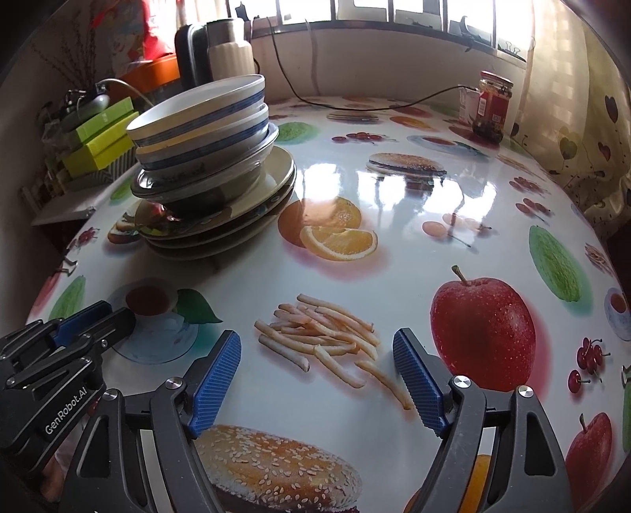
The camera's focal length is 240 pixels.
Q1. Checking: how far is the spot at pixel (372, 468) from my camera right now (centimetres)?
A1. 8.0 centimetres

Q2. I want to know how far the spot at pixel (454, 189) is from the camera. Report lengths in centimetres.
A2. 20.9 centimetres

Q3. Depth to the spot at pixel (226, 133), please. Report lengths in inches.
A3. 4.9 inches

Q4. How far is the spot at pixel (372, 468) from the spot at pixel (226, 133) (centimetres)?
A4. 19.6 centimetres

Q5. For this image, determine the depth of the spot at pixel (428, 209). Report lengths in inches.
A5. 7.4 inches

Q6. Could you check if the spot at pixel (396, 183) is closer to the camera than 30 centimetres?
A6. yes

